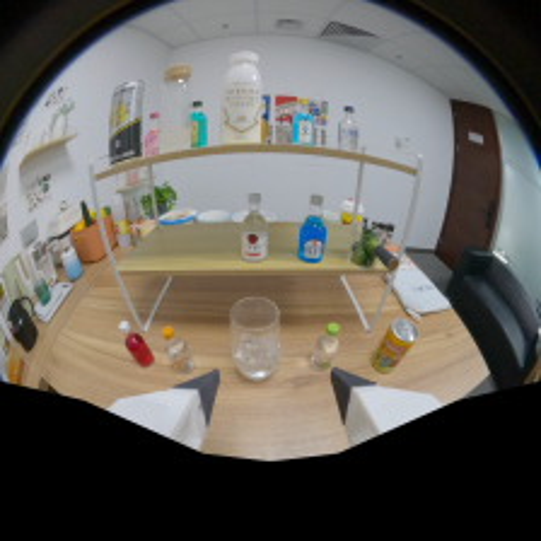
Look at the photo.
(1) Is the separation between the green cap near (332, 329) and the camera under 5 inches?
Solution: No.
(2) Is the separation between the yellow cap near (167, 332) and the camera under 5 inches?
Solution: No.
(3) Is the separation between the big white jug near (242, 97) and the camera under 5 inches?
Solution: No.
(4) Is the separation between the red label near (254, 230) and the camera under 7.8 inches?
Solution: No.
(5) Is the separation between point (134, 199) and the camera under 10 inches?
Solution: No.
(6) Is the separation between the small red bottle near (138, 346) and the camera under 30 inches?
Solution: Yes.
